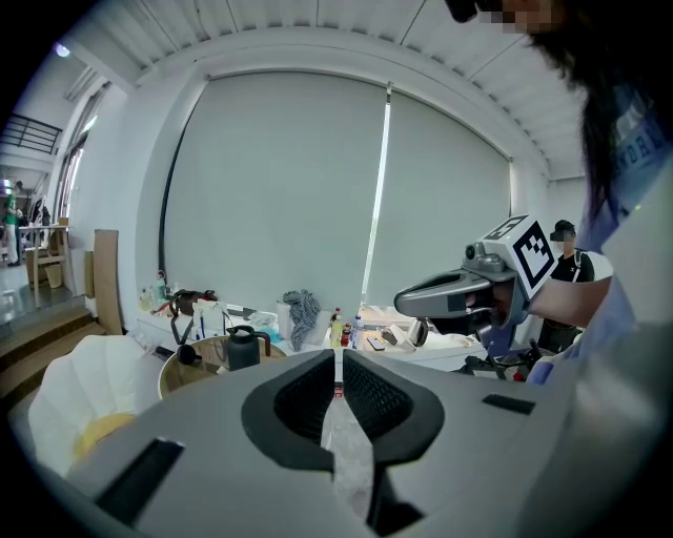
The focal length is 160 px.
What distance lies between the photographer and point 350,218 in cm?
104.8

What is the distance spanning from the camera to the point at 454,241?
118.8 centimetres

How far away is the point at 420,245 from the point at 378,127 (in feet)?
3.238

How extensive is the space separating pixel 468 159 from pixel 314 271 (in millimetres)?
1785

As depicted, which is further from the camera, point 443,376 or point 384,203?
point 384,203

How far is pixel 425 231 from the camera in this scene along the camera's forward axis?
1.136m

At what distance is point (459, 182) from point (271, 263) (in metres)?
1.701

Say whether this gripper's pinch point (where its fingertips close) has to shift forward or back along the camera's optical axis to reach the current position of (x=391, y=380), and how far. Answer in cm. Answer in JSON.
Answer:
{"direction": "back", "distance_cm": 4.5}

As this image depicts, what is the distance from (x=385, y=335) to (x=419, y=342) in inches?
10.25

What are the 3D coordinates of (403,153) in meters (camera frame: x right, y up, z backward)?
(0.498, 0.906, -1.022)

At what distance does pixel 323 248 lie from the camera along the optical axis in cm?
105.7

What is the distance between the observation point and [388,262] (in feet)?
3.716

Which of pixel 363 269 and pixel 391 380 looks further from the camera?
pixel 363 269

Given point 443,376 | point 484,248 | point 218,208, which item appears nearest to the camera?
point 443,376

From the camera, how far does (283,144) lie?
922 millimetres

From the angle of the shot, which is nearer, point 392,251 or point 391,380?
point 391,380

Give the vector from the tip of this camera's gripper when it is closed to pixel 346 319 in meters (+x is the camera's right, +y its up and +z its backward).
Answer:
(0.048, -0.316, -1.038)

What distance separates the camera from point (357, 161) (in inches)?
39.19

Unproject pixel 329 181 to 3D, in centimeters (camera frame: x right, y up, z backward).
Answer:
(-6.3, 60.9, -99.8)

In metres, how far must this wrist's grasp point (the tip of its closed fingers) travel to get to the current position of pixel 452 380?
0.071

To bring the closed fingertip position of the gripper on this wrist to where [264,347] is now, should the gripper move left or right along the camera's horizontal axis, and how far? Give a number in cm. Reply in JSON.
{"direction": "left", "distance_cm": 33.6}

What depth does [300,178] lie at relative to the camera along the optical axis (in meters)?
0.974

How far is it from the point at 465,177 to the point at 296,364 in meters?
1.827

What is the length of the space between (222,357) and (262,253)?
733 millimetres

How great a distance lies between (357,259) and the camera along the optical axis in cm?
109.2

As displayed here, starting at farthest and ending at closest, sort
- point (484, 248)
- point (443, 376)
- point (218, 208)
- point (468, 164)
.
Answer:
point (468, 164)
point (218, 208)
point (484, 248)
point (443, 376)

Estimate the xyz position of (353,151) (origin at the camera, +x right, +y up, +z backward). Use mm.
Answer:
(107, 852, -982)
